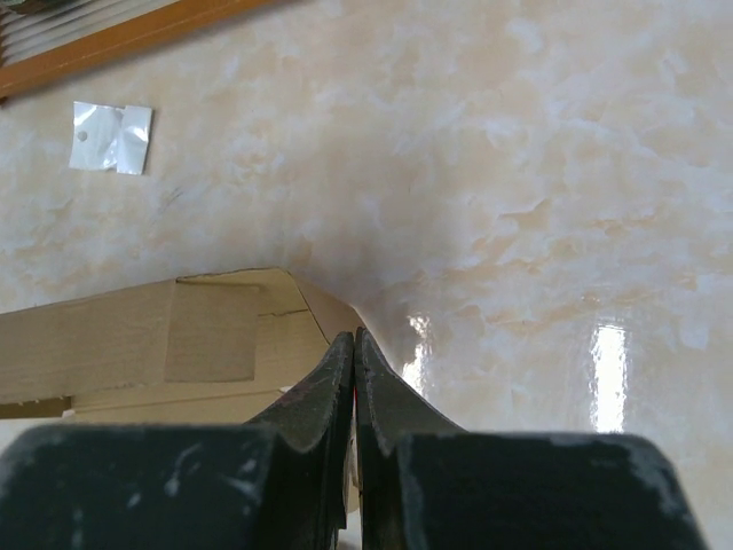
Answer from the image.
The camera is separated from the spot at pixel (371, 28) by 11.4 in.
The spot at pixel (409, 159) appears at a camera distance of 10.8 in.
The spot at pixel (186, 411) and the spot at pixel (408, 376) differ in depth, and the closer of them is the spot at pixel (408, 376).
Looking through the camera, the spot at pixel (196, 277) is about 8.2 in away.
